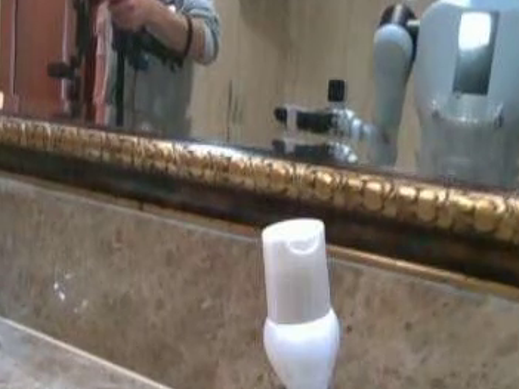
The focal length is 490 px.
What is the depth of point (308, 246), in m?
0.202
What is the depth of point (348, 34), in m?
2.824
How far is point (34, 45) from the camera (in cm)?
218.3
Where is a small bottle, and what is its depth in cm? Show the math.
Position in the image: (302, 327)
Endpoints: (265, 342), (339, 341)
Span in pixels = sqrt((339 - 265)^2 + (342 - 341)^2) = 74 px
Actual span ≈ 3.2 cm
Distance from the camera = focal length * actual span / span in pixels = 490 * 3.2 / 74 = 21.2 cm
